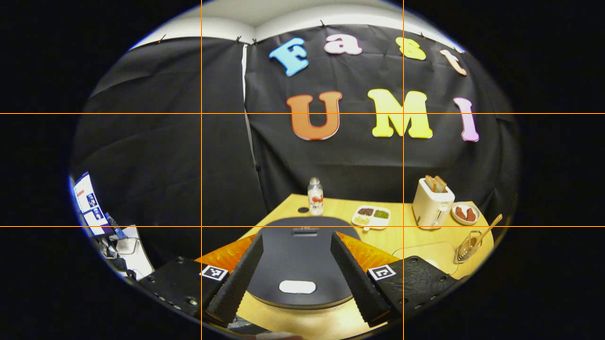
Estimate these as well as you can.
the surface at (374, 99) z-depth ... 59.7 centimeters
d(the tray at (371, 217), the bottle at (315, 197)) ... 23.9 centimeters
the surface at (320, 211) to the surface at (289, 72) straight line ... 87.9 centimeters
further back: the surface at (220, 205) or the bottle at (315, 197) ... the surface at (220, 205)
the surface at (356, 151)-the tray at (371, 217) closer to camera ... the tray at (371, 217)
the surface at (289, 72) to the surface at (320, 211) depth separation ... 14.2 centimeters
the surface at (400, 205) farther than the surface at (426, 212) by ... 20.8 centimeters
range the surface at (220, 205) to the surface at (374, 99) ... 111.6 centimeters
